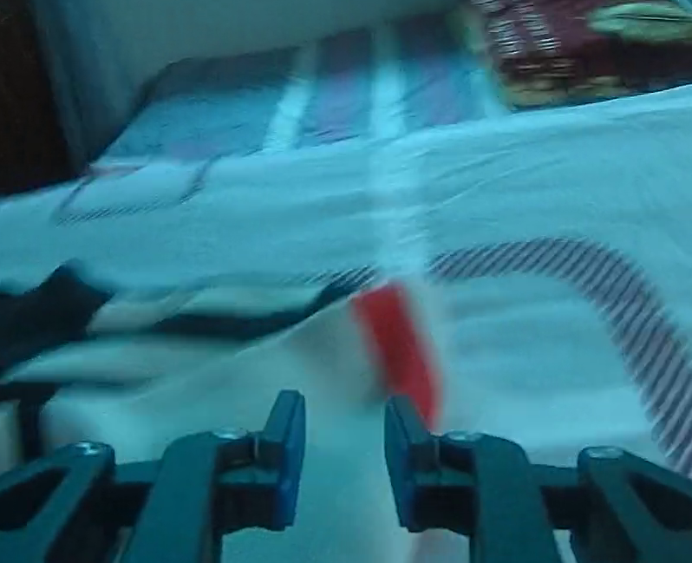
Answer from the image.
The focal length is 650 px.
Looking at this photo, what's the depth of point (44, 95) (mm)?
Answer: 1815 mm.
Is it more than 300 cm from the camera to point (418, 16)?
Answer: No.
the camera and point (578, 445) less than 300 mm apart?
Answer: Yes.
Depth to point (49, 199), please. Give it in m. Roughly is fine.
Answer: 0.44 m.
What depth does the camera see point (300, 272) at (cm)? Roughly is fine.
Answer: 31 cm.
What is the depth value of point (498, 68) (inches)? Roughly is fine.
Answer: 44 in.
